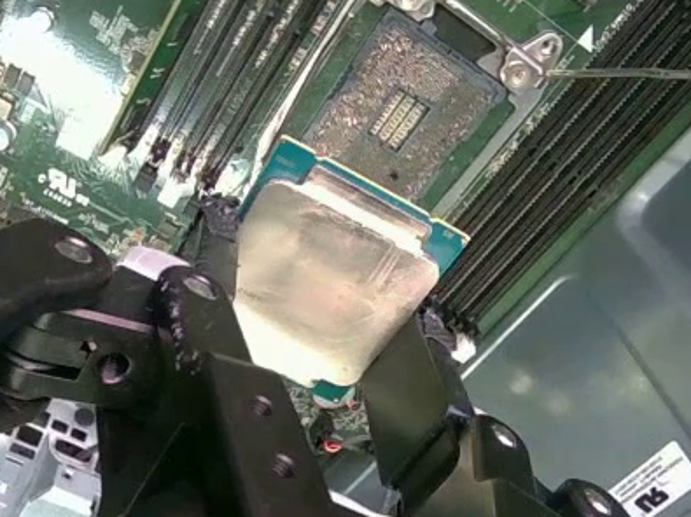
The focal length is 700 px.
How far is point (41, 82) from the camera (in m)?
0.24
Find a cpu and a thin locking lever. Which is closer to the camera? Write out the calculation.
Cpu: at (336, 266), depth ≈ 14.3 cm
Thin locking lever: at (639, 72), depth ≈ 23.3 cm
Comparison: 14.3 < 23.3
Closer: cpu
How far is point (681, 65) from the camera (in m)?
0.23
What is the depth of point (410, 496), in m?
0.12
